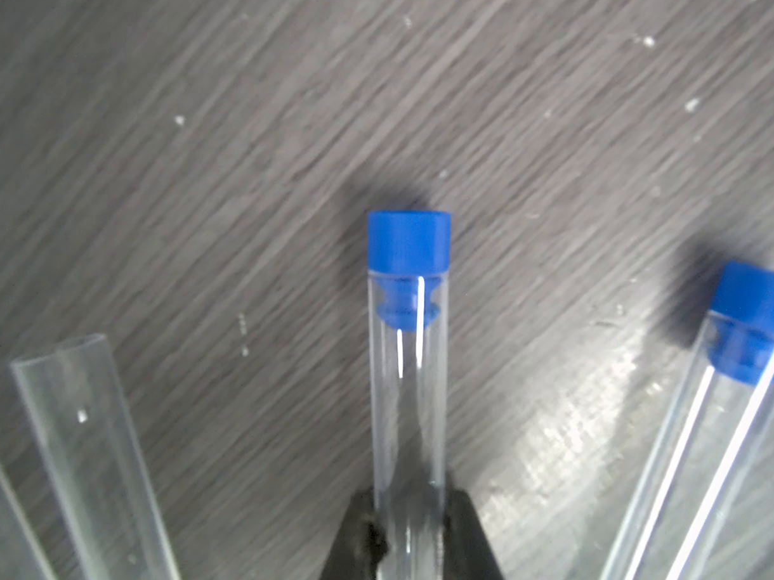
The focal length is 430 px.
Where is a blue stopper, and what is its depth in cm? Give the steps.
Position in the image: (409, 240)
Edges: (371, 270), (446, 270)
Apparent size = 446 − 371 = 75 px
Real size ≈ 1.4 cm
Distance = focal length × real size ÷ apparent size = 430 × 1.4 ÷ 75 = 8.0 cm
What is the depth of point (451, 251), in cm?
8.7
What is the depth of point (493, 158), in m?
0.084
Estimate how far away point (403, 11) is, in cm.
8.0
